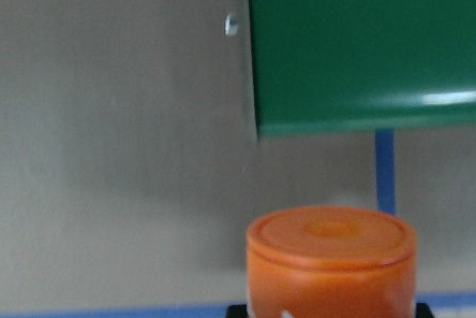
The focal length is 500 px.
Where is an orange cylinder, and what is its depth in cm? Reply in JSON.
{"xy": [331, 268], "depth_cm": 11.2}
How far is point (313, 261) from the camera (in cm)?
11.3
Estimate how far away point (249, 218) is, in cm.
26.9
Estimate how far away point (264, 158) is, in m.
0.27
